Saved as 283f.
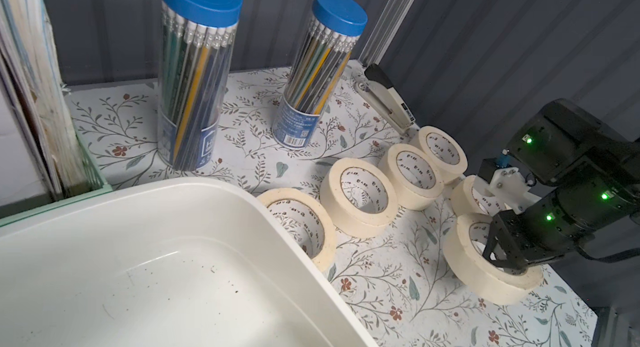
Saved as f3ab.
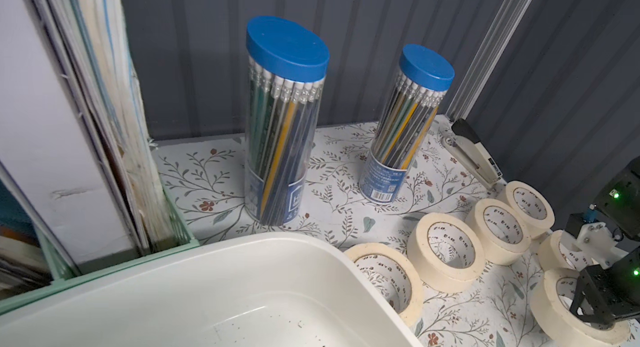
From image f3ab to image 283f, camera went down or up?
Down.

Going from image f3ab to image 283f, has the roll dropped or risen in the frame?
Risen.

